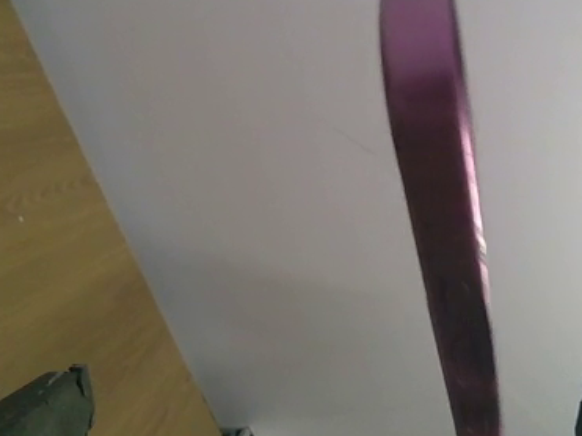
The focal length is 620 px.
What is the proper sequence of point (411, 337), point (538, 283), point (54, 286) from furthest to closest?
point (411, 337)
point (538, 283)
point (54, 286)

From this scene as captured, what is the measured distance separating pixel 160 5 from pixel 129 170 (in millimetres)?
215

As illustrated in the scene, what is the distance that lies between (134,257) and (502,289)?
1.522ft

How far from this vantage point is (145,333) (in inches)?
29.36

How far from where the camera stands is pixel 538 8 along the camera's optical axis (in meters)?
0.677

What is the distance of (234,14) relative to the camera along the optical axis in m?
0.747

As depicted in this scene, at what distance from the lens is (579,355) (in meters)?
0.769

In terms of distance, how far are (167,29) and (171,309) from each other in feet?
1.222

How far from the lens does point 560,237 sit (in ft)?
2.418

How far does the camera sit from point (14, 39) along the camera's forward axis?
713mm

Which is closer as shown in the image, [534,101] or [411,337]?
[534,101]

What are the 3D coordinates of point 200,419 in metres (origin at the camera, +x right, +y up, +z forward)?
(-0.112, -0.250, 0.788)

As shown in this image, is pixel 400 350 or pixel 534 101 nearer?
pixel 534 101

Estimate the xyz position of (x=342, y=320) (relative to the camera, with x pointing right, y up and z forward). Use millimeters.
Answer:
(69, -135, 821)

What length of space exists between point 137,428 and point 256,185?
31.5cm

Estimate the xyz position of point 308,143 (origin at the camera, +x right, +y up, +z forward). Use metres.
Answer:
(0.022, 0.094, 0.770)

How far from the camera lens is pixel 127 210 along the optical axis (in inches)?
32.79

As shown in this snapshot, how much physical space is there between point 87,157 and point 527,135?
1.843ft

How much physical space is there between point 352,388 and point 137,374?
295mm

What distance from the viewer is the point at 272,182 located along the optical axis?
79.1 cm

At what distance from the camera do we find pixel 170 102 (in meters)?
0.789

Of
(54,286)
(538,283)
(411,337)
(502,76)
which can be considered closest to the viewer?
(54,286)
